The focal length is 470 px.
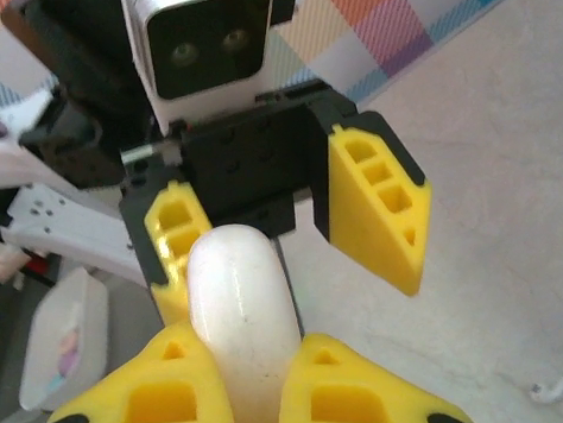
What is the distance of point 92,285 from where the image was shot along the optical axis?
0.846 metres

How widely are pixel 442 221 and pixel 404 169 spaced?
375 mm

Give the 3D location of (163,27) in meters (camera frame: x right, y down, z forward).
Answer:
(-0.035, -0.054, 0.132)

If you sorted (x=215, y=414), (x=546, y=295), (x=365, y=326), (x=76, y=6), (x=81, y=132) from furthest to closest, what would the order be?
(x=365, y=326) → (x=546, y=295) → (x=81, y=132) → (x=76, y=6) → (x=215, y=414)

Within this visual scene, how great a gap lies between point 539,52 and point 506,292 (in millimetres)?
302

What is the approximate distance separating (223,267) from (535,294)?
0.417 meters

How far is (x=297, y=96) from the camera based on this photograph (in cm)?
20.3

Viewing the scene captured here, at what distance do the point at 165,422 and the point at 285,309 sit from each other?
0.095ft

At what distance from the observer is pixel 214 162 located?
18.8cm

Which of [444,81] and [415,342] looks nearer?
[415,342]

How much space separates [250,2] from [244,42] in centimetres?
1.5

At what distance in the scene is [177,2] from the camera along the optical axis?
127 millimetres

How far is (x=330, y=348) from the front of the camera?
0.083 metres

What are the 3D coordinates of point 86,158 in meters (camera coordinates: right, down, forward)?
(-0.120, -0.032, 0.276)

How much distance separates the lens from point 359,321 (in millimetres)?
526

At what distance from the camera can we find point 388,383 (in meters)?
0.072

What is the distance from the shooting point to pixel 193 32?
139 mm

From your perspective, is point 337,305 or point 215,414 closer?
point 215,414

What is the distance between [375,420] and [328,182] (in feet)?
0.438

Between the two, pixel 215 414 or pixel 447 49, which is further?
pixel 447 49

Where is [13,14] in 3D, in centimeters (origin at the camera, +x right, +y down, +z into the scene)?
(-12.6, -9.2, 20.5)

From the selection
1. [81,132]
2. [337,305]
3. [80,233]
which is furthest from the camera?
[337,305]

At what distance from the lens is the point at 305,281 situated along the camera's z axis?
1.981 feet
